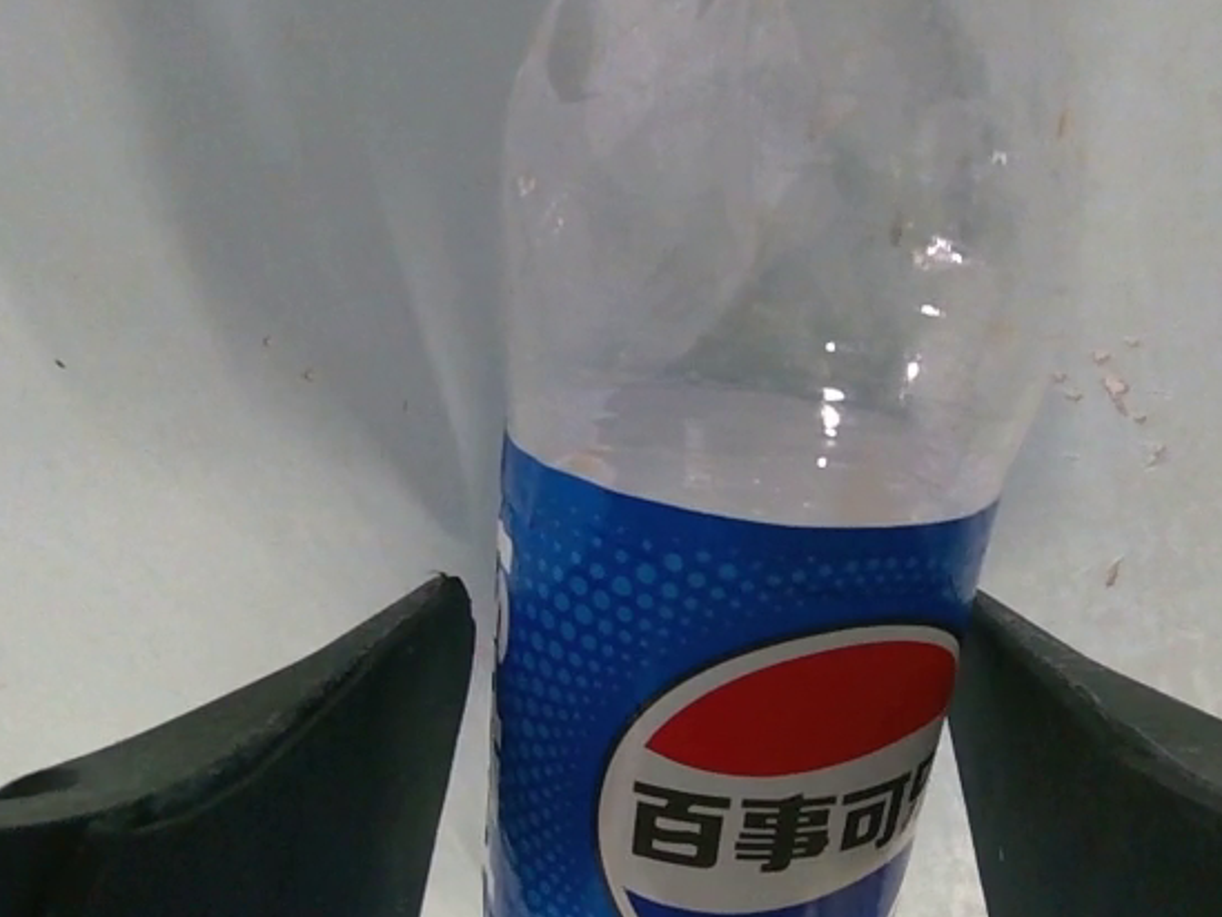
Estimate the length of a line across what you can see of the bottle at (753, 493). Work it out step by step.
Physical size ≈ 6.9 cm
Edges: (503, 487), (997, 500)
Size in pixels = sqrt((997 - 503)^2 + (500 - 487)^2) = 494 px
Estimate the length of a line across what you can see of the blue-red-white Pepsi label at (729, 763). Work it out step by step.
Physical size ≈ 5.7 cm
Edges: (492, 732), (925, 790)
Size in pixels = sqrt((925 - 492)^2 + (790 - 732)^2) = 437 px
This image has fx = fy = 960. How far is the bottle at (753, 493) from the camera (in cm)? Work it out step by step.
Depth = focal length * physical size / size in pixels = 960 * 6.9 / 494 = 13.4 cm
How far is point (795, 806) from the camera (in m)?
0.116
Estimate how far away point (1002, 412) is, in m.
0.140
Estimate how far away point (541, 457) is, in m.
0.115
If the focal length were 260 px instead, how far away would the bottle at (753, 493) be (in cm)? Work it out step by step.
Depth = focal length * physical size / size in pixels = 260 * 6.9 / 494 = 3.6 cm
